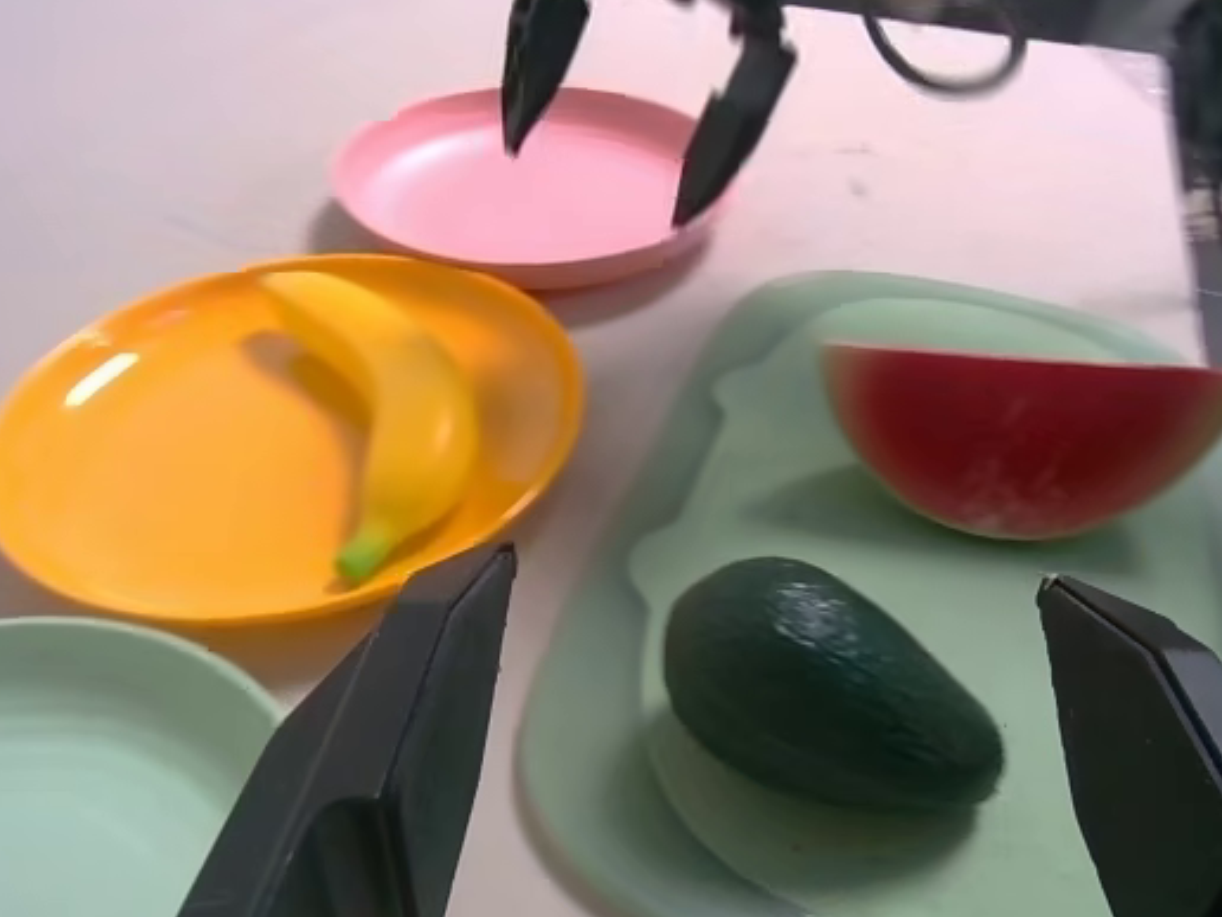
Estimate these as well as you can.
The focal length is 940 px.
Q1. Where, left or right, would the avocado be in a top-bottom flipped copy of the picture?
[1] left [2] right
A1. [2] right

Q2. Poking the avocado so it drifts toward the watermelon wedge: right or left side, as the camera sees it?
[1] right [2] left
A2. [2] left

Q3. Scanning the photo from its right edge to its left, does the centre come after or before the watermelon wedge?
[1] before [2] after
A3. [2] after

